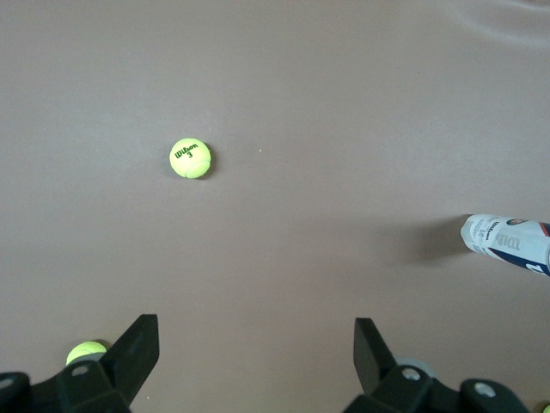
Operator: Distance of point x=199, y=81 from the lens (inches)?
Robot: roughly 23.5 inches
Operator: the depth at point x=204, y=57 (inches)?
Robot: roughly 23.4 inches
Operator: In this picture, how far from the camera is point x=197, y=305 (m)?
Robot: roughly 0.636 metres
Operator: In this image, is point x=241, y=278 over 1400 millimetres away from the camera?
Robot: no
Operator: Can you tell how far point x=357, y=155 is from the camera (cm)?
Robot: roughly 61.7 centimetres
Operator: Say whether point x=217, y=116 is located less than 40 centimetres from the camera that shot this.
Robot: no
